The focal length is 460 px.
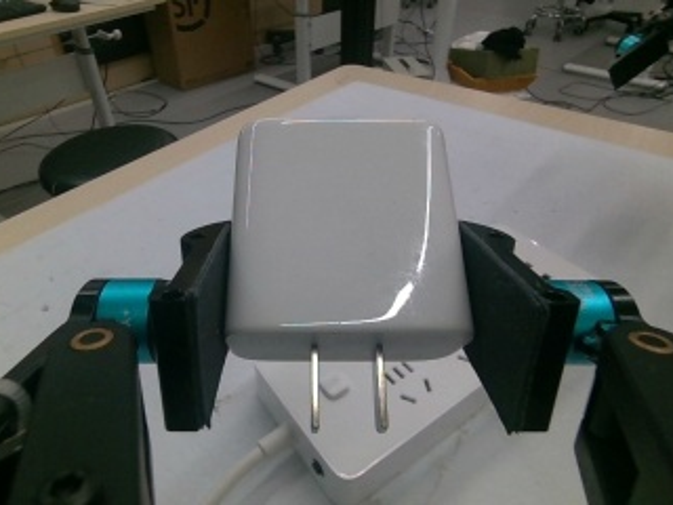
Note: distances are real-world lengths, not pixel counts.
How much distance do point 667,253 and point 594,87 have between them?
2.769 metres

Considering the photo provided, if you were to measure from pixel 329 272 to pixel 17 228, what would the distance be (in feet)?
1.342

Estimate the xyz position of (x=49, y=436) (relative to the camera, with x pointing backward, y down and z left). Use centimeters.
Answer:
(-5.0, 2.1, 3.3)

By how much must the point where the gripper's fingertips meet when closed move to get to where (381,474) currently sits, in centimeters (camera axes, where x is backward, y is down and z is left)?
(-10.5, 10.3, -2.0)

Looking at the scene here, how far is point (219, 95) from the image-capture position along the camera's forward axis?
242.0 centimetres

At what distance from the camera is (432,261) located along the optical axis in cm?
9.7

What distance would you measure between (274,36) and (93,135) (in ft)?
7.560

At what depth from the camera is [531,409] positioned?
0.081 m

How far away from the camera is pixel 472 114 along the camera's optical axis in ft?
1.913

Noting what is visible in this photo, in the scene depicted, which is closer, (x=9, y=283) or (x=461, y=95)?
(x=9, y=283)

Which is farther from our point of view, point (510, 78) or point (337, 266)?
point (510, 78)

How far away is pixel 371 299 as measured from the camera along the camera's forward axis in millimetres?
92

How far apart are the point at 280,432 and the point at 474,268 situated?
0.167 meters

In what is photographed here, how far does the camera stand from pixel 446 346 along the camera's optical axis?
9.5 cm

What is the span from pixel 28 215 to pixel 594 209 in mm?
517

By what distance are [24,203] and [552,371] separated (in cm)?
189.4

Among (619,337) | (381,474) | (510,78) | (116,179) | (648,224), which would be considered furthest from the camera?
(510,78)

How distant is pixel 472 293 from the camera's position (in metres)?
0.098

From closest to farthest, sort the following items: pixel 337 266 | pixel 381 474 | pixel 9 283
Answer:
pixel 337 266, pixel 381 474, pixel 9 283

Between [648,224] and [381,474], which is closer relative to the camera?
[381,474]

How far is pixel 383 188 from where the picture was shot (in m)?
0.104

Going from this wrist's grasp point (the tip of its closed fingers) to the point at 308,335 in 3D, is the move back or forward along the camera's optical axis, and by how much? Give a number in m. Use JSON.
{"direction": "back", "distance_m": 0.023}

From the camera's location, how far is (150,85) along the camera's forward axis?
2.536 metres

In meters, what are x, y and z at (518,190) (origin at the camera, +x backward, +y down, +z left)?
(-0.445, -0.059, -0.171)

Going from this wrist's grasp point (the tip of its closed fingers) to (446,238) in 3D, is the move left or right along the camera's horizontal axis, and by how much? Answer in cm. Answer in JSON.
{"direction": "right", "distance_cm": 2.2}

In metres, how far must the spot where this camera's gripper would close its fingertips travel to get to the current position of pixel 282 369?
0.146

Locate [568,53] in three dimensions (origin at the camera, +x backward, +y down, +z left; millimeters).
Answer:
(-3167, -1332, -1549)
